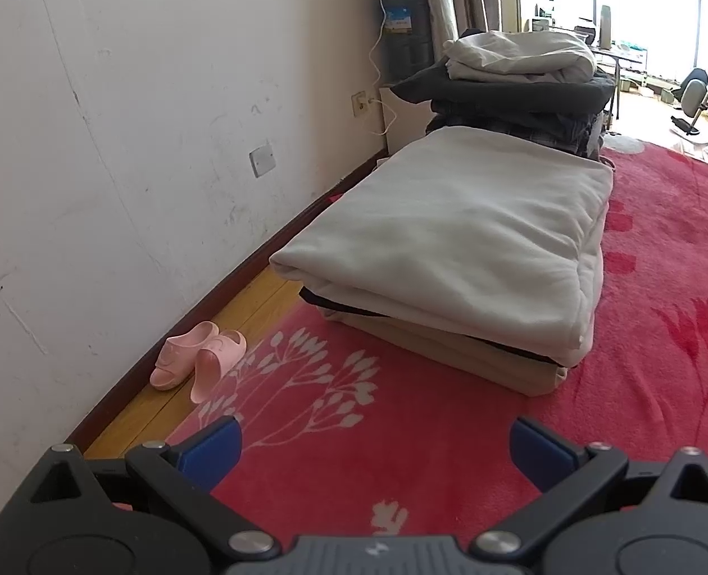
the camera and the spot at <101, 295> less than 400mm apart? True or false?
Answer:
False
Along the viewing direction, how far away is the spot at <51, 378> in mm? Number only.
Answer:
875
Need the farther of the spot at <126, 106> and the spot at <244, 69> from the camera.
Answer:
spot at <244, 69>
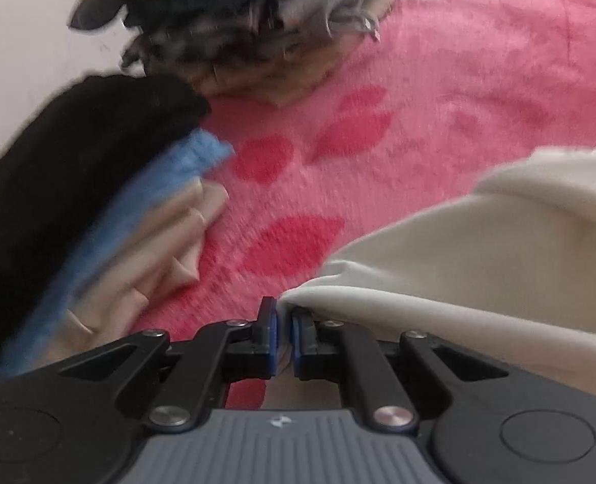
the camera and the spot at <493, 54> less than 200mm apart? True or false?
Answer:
False
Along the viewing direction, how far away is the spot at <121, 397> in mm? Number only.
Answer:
66
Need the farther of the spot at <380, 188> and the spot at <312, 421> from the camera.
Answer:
spot at <380, 188>
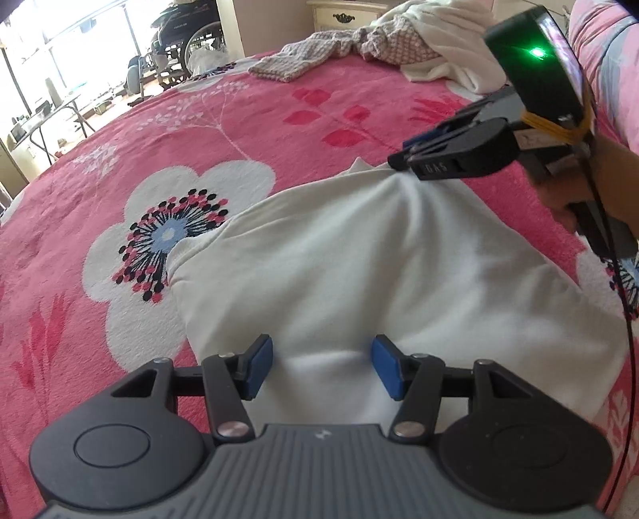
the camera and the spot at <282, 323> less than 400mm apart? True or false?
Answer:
True
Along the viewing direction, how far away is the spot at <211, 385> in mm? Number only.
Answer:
81
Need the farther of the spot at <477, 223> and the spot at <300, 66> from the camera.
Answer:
spot at <300, 66>
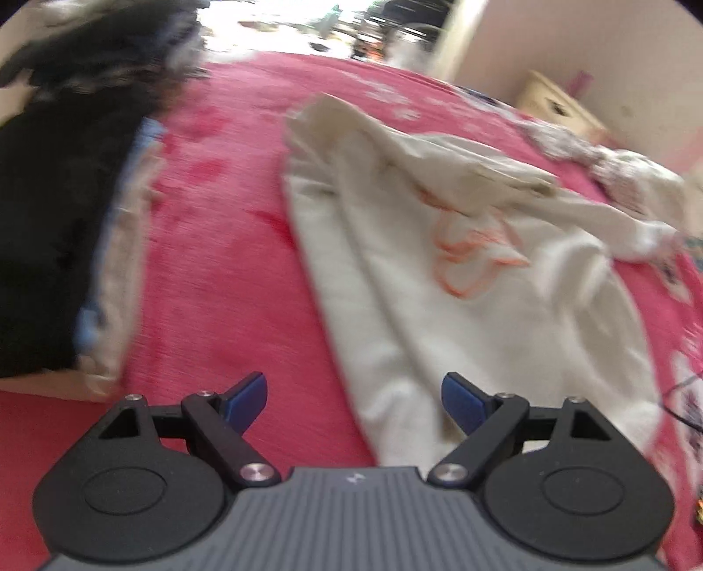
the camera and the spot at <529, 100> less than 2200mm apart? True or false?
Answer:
True
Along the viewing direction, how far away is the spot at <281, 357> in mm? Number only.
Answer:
206
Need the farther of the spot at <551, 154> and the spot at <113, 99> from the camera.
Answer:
spot at <551, 154>
